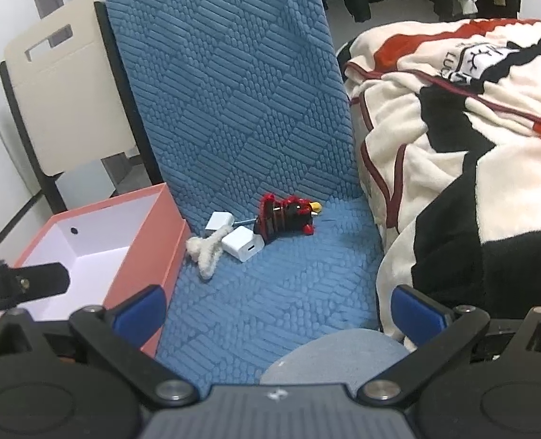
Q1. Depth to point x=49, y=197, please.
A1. 0.752 m

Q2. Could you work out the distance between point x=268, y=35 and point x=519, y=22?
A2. 0.671 m

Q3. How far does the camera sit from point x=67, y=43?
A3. 0.564 m

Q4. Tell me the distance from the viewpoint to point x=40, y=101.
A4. 0.635 m

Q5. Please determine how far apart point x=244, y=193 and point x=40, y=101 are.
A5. 0.513 m

